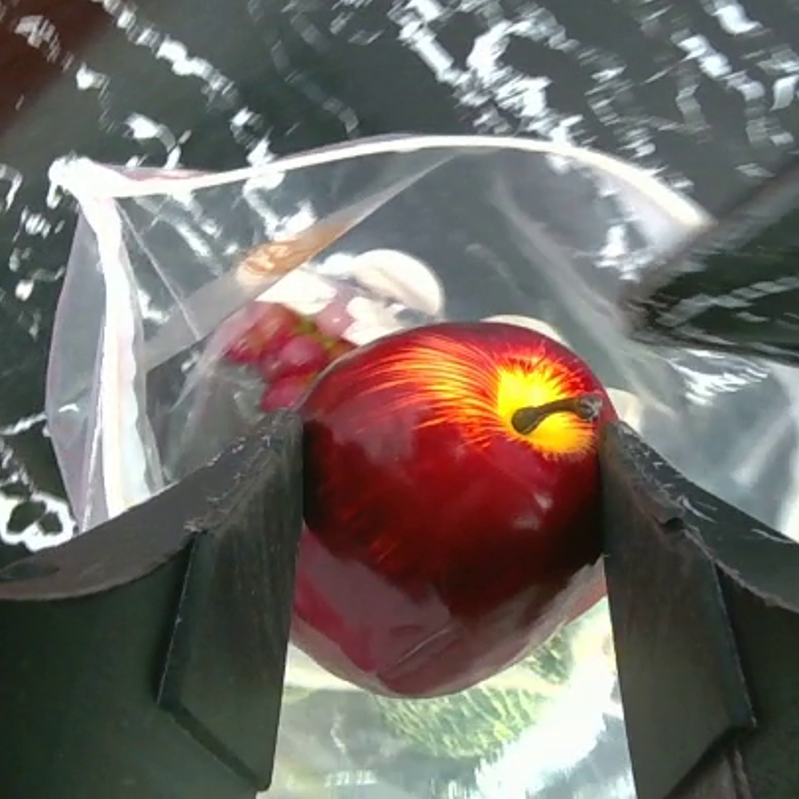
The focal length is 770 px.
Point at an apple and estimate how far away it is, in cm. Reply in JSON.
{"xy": [451, 544], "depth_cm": 13.0}
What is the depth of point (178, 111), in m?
0.36
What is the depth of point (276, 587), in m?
0.11
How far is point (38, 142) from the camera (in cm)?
34.5
